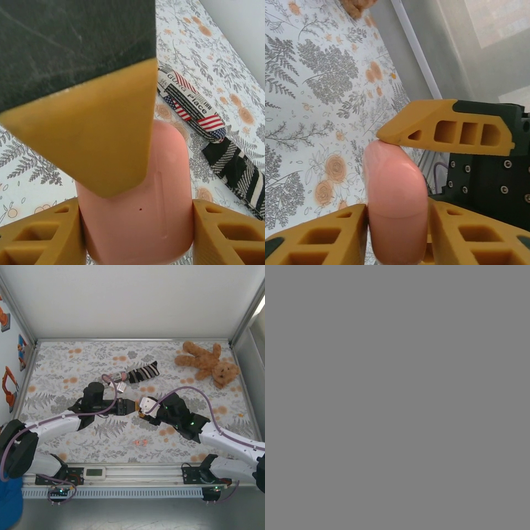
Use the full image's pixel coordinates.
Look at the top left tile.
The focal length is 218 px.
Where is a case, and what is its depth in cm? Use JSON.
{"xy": [150, 204], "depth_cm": 7.7}
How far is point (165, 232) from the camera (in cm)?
7.9
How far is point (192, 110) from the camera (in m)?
0.349
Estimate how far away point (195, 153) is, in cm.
34.3
